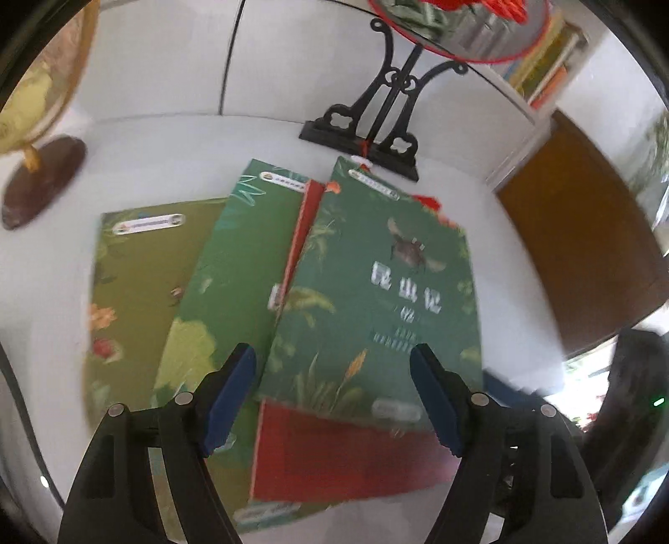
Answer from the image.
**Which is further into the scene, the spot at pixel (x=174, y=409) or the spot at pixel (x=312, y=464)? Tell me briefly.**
The spot at pixel (x=312, y=464), I'd say.

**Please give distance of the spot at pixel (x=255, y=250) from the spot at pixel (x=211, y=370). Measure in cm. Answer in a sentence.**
It comes to 8.0 centimeters.

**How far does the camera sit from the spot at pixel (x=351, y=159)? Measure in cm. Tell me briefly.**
About 27.5 centimeters.

